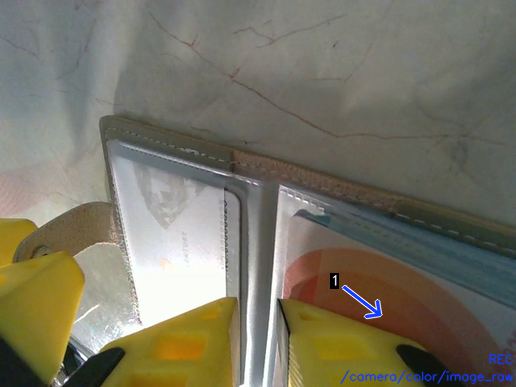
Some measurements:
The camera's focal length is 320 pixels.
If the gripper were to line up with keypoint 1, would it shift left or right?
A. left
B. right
B
